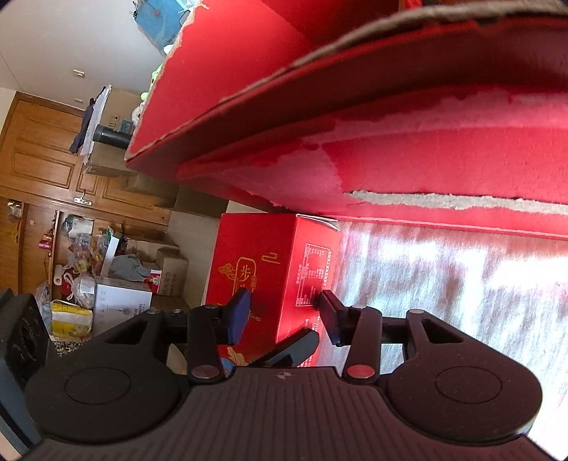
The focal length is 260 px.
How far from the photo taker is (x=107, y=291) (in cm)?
131.1

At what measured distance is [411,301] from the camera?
140 millimetres

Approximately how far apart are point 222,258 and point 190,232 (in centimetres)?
189.4

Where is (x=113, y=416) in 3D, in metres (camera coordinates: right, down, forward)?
(-0.035, 0.037, 0.034)

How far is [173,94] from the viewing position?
6.07 inches

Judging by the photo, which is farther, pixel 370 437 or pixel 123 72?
pixel 123 72

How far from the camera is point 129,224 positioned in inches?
84.14

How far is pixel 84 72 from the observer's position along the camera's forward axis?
3.297 ft

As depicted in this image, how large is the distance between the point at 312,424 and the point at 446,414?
0.028m

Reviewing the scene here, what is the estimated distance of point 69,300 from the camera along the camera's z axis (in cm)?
124.6

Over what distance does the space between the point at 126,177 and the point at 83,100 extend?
114.5 cm

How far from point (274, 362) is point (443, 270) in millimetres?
108

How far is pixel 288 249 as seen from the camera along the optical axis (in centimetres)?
15.2

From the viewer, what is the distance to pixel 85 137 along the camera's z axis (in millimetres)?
971

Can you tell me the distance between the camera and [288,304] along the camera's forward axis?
0.151m

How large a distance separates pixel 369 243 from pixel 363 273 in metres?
0.020

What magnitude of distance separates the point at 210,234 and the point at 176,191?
0.572 metres

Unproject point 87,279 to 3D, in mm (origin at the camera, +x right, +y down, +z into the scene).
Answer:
(-1199, 308, 1252)

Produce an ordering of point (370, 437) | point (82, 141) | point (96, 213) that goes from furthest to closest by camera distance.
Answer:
point (96, 213), point (82, 141), point (370, 437)

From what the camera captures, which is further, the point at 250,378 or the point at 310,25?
the point at 310,25

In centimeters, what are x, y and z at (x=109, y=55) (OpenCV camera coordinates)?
(-84.9, -83.4, 84.8)

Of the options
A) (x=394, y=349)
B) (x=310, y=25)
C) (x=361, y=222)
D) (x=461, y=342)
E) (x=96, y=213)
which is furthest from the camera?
(x=96, y=213)

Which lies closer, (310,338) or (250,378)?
(250,378)
